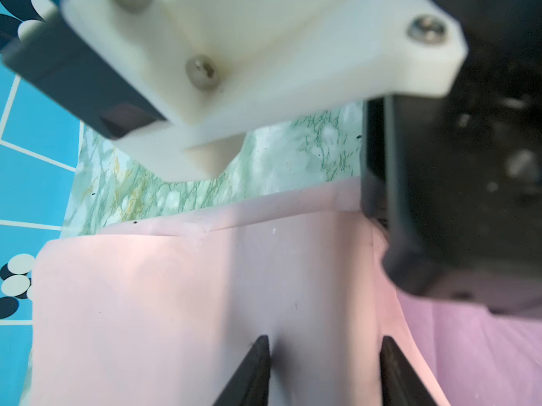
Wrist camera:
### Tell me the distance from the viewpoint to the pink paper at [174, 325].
About 5.0 in

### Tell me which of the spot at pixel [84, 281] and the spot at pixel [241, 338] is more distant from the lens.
The spot at pixel [84, 281]

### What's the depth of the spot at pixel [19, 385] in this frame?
About 16.0 in

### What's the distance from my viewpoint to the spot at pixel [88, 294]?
About 6.4 in

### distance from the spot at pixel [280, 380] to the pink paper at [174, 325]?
About 2.3 in

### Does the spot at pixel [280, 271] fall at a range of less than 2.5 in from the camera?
No

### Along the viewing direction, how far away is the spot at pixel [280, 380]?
About 3.6 in

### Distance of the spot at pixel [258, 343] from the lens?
About 3.4 in

